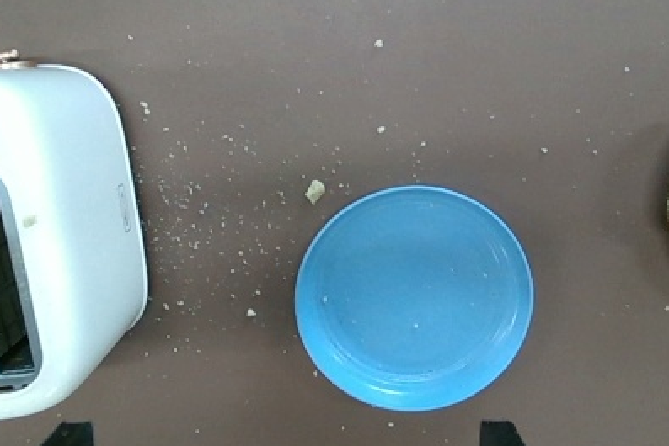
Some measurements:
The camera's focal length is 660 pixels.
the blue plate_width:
20.0 cm.
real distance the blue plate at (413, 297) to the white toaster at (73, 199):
28.9 cm.
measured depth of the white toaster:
41.8 cm.
